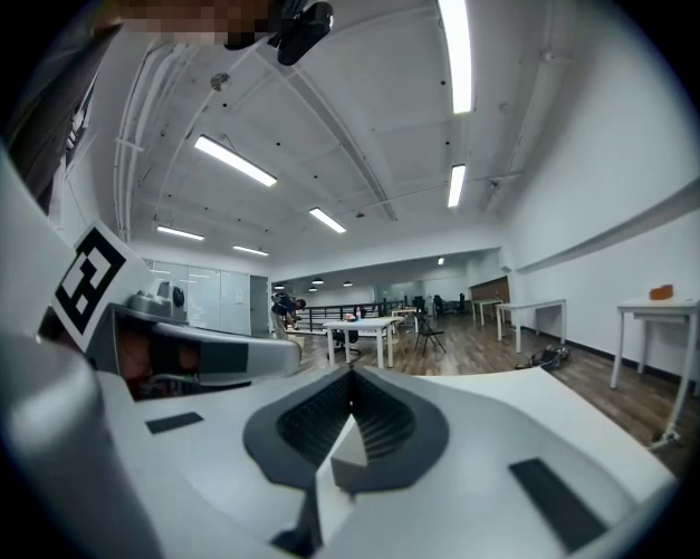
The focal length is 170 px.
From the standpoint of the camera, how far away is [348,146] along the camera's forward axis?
7.356 feet

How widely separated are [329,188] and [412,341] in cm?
382.8

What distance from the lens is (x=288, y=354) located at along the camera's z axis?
11.7 centimetres

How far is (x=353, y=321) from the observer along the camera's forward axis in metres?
2.373

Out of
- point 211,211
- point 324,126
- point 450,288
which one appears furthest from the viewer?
point 450,288

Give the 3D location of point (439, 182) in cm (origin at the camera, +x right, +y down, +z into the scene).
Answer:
(182.8, -201.1, 296.6)

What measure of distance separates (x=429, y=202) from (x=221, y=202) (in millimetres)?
5003

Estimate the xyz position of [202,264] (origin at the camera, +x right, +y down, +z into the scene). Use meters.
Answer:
(-4.430, -0.453, 4.155)

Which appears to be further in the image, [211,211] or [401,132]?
[211,211]

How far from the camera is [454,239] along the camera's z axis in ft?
12.294

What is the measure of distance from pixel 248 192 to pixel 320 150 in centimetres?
194.4

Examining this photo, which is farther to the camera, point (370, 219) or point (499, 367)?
point (370, 219)

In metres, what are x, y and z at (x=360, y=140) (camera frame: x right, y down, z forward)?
(0.143, -2.103, 2.127)

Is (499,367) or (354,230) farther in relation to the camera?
(354,230)

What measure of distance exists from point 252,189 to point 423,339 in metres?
5.071

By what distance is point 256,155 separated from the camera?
7.497 feet

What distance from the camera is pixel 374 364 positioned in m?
2.440

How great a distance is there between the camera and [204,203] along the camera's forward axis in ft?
10.381

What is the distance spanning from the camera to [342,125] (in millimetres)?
1767

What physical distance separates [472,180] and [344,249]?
3.705m

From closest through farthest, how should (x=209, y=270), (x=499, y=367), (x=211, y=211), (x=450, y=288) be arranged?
(x=499, y=367), (x=211, y=211), (x=209, y=270), (x=450, y=288)

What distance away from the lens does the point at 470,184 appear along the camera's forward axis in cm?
274.8

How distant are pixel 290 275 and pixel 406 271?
13.387 feet
